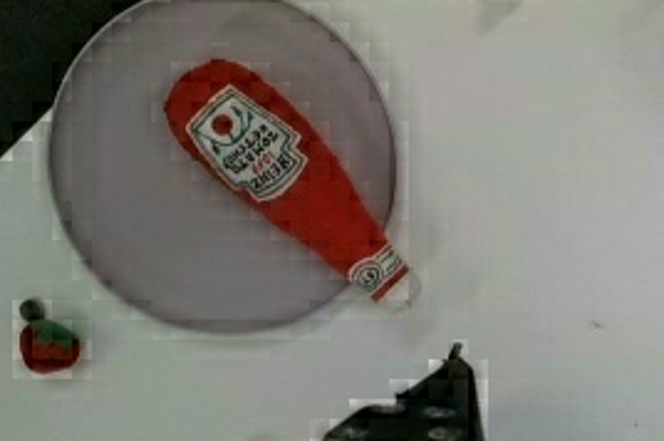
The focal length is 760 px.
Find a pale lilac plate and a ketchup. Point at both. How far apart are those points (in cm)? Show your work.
Pale lilac plate: pixel (127, 234), depth ≈ 53.0 cm
Ketchup: pixel (276, 179), depth ≈ 49.9 cm
Offset across the image ≈ 11.4 cm
Depth offset = 53.0 - 49.9 = 3.1 cm
Distance = sqrt(offset across the image^2 + depth offset^2) = sqrt(11.4^2 + 3.1^2) = 11.8 cm
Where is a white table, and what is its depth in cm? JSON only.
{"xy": [637, 187], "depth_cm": 54.4}
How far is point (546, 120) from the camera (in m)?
0.547
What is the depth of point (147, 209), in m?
0.531
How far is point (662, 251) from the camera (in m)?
0.542
